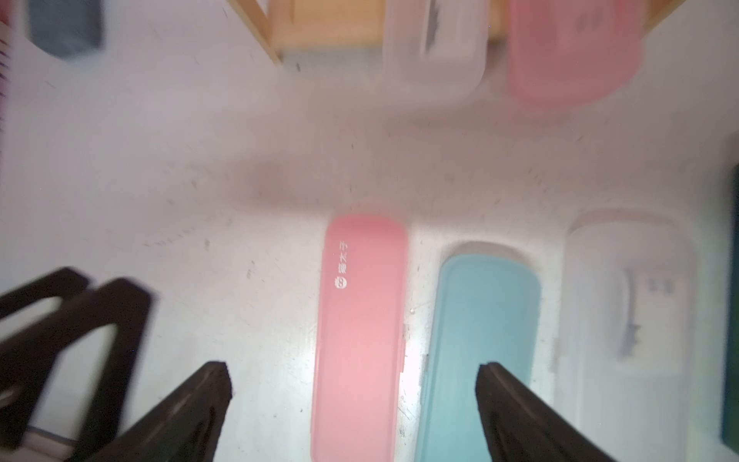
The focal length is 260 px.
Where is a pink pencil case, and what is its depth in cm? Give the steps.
Position in the image: (360, 350)
Edges: (317, 337), (404, 343)
Size in pixels = √((404 - 317)² + (343 - 337)²) = 87 px
Actual size ≈ 7.8 cm
Distance from the camera = focal length × actual size / size in pixels = 260 × 7.8 / 87 = 23.3 cm
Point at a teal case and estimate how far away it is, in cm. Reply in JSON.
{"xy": [486, 313], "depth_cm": 21.3}
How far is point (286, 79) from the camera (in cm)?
25.1
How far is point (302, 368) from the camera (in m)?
0.243
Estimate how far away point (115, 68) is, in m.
0.289
